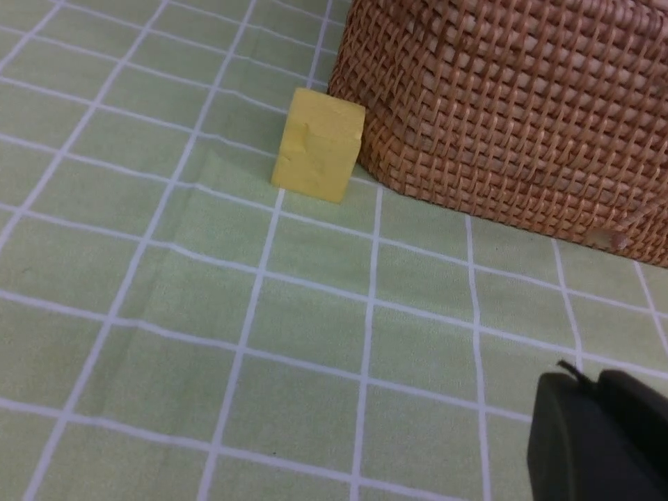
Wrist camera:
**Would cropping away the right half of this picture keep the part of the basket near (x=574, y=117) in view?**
no

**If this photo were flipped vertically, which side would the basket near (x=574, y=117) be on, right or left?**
right

